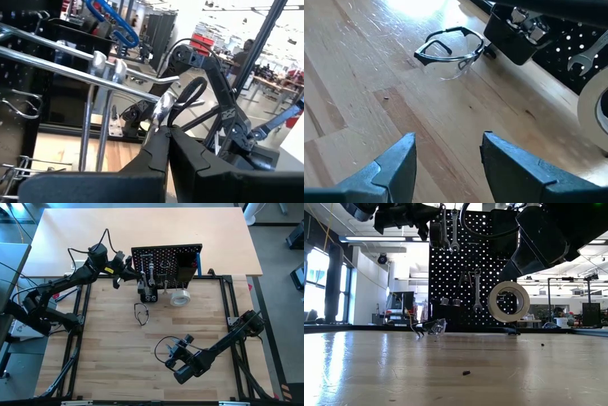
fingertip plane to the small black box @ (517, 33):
22.7cm
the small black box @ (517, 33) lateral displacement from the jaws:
11.2cm right
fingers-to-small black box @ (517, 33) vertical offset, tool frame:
4.3cm up
